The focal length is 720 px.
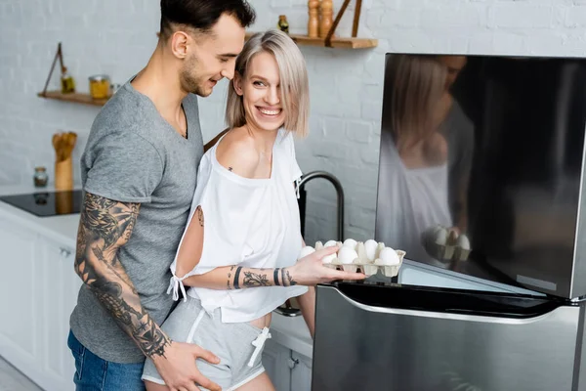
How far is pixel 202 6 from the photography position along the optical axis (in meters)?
1.33

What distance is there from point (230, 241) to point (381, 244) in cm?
29

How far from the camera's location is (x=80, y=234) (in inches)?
53.2

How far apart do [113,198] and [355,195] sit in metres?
1.16

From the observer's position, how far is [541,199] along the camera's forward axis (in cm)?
124

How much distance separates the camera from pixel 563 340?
46.2 inches

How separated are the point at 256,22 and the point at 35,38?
1.68 m

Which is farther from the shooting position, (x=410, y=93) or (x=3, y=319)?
(x=3, y=319)

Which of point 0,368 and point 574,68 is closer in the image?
point 574,68

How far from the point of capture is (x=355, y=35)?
223 centimetres

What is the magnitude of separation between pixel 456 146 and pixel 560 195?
0.72ft

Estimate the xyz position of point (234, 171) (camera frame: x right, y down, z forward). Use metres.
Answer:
(-0.11, -0.05, 1.40)

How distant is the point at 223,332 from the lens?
4.86 ft

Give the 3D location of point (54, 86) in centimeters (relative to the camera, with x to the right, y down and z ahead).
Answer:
(-122, -56, 371)

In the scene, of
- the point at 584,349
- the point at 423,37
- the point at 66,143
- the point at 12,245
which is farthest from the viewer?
the point at 66,143

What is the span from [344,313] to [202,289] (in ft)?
1.16

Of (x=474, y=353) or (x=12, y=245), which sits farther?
(x=12, y=245)

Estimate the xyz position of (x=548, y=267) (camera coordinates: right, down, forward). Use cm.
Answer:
(44, 12, 125)

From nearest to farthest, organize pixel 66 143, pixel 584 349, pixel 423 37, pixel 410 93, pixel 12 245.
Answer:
pixel 584 349, pixel 410 93, pixel 423 37, pixel 12 245, pixel 66 143

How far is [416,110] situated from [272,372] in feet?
2.93

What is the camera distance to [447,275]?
55.3 inches

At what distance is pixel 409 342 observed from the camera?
4.03 ft

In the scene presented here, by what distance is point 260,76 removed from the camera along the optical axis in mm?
1431
